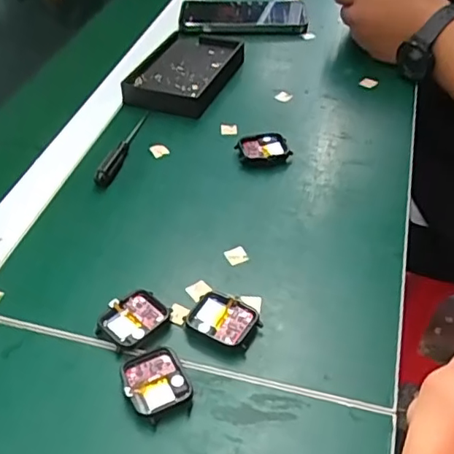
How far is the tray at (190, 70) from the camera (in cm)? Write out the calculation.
Opposite edges: (128, 76), (234, 75)
Actual size across the line of sight ≈ 11.8 cm
Apparent size = sqrt((234 - 128)^2 + (76 - 75)^2) = 106 px
Focal length ≈ 550 px
Distance = focal length * actual size / apparent size = 550 * 11.8 / 106 = 61.2 cm
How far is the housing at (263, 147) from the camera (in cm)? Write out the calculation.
Opposite edges: (239, 159), (291, 150)
Actual size across the line of sight ≈ 4.9 cm
Apparent size = sqrt((291 - 239)^2 + (159 - 150)^2) = 53 px
Distance = focal length * actual size / apparent size = 550 * 4.9 / 53 = 50.8 cm
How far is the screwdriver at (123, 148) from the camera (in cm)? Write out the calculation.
Opposite edges: (146, 113), (97, 187)
Actual size across the line of sight ≈ 8.6 cm
Apparent size = sqrt((146 - 97)^2 + (187 - 113)^2) = 89 px
Distance = focal length * actual size / apparent size = 550 * 8.6 / 89 = 53.1 cm
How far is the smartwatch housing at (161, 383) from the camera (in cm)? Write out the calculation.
Opposite edges: (137, 356), (164, 412)
Actual size across the line of sight ≈ 3.9 cm
Apparent size = sqrt((164 - 137)^2 + (412 - 356)^2) = 62 px
Distance = focal length * actual size / apparent size = 550 * 3.9 / 62 = 34.6 cm
